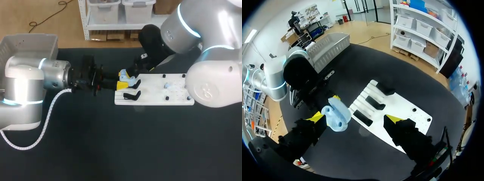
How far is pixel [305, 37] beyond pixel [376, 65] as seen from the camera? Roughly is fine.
about 115 cm
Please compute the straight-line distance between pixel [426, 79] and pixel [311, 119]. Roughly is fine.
about 42 cm
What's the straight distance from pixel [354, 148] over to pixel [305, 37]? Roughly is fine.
about 249 cm
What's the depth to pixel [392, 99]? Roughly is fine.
about 26 cm
